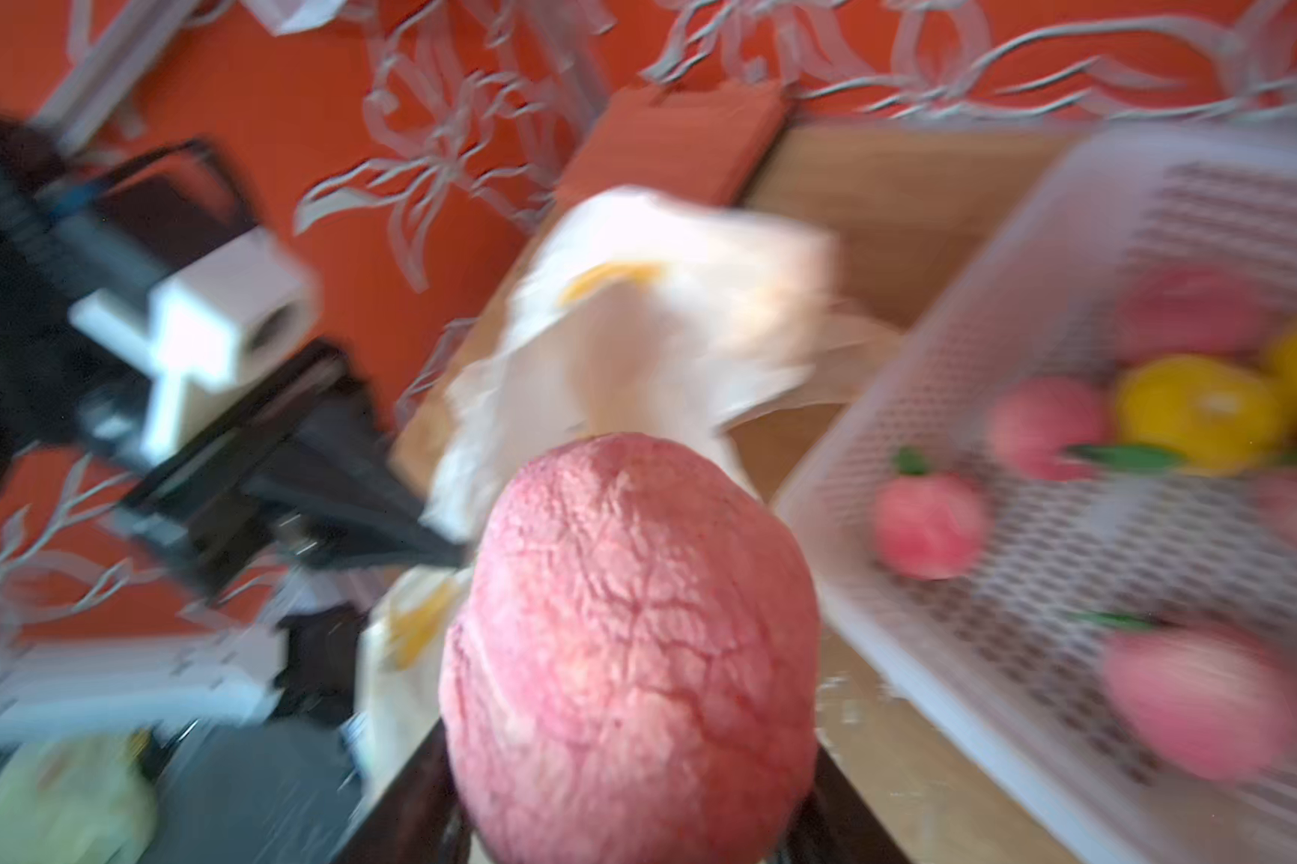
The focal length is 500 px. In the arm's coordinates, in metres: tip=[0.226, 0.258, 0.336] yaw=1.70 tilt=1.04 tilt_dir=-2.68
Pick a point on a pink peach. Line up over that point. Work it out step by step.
Pink peach: pixel (633, 660)
Going straight down, the gripper lands at: (623, 724)
Offset right in the picture ≈ 0.021 m
Offset up in the picture ≈ 0.006 m
Picture right, in the arm's axes = (cos(yaw), sin(yaw)) = (cos(1.70), sin(1.70)) = (-0.129, 0.992)
Picture up, in the arm's axes = (-sin(yaw), cos(yaw)) = (-0.992, -0.129)
Move = offset right × picture right + offset up × picture up = 0.021 × (-0.129, 0.992) + 0.006 × (-0.992, -0.129) = (-0.009, 0.020) m
Target = tip + move = (0.226, 0.258) + (-0.009, 0.020) = (0.217, 0.278) m
Length of the move = √((-0.009)² + 0.020²) = 0.022 m
Lined up to begin with (within 0.02 m)? 0.022 ≥ 0.02, so no
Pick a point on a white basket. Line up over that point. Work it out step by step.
White basket: pixel (1068, 544)
Going straight down, the gripper lands at: (623, 724)
Offset right in the picture ≈ 0.150 m
Offset up in the picture ≈ 0.099 m
Picture right, in the arm's axes = (cos(yaw), sin(yaw)) = (cos(1.70), sin(1.70)) = (-0.129, 0.992)
Picture up, in the arm's axes = (-sin(yaw), cos(yaw)) = (-0.992, -0.129)
Move = offset right × picture right + offset up × picture up = 0.150 × (-0.129, 0.992) + 0.099 × (-0.992, -0.129) = (-0.118, 0.136) m
Target = tip + move = (0.226, 0.258) + (-0.118, 0.136) = (0.108, 0.394) m
Length of the move = √((-0.118)² + 0.136²) = 0.180 m
Lined up to begin with (within 0.02 m)? 0.180 ≥ 0.02, so no
